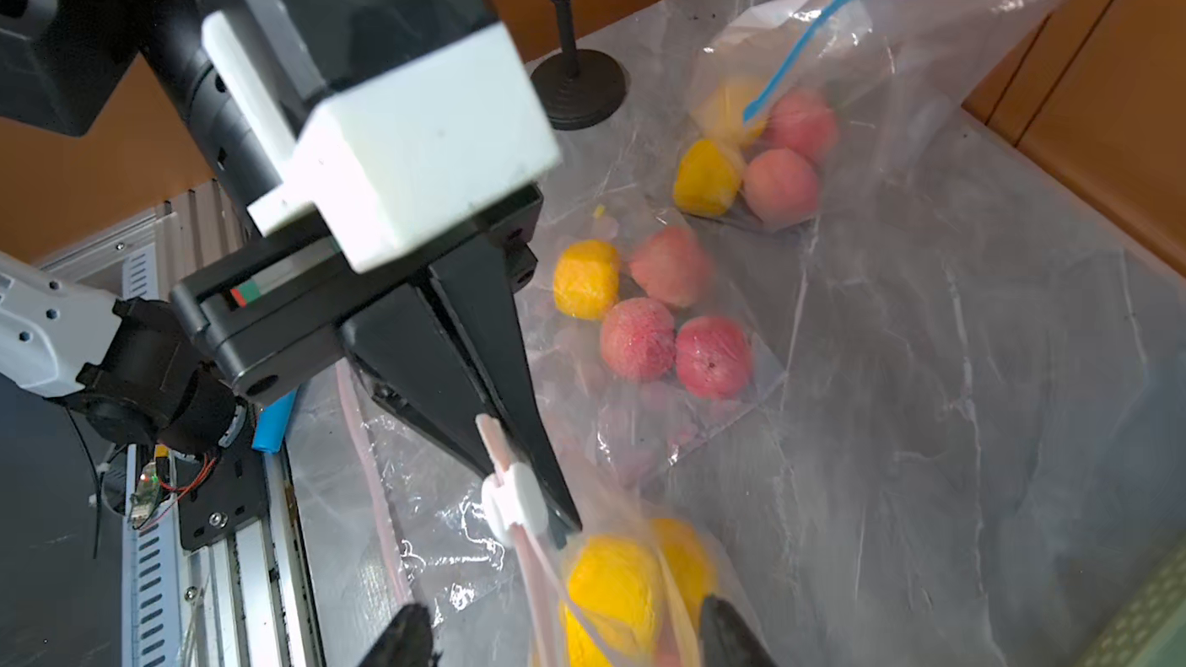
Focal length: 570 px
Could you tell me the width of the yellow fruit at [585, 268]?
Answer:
Approximately 5.6 cm
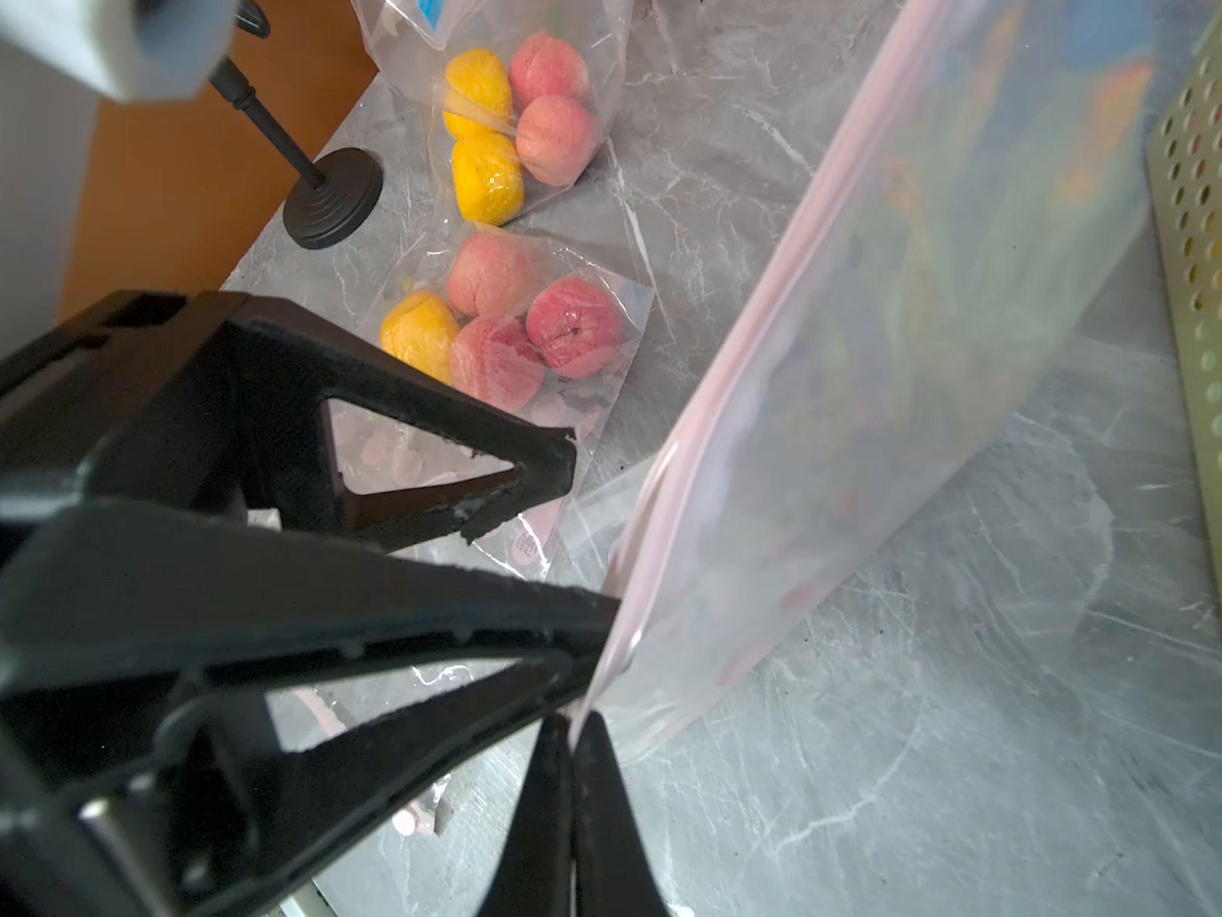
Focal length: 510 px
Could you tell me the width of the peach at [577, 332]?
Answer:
Approximately 5.5 cm
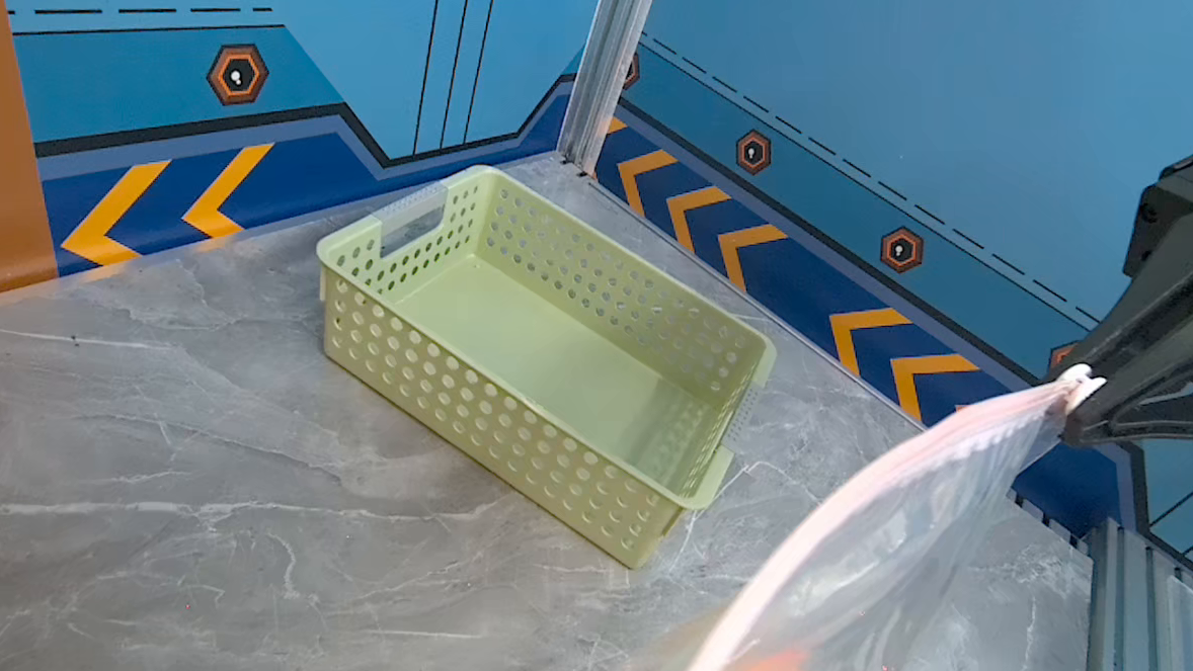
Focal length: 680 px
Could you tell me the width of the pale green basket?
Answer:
Approximately 29.9 cm
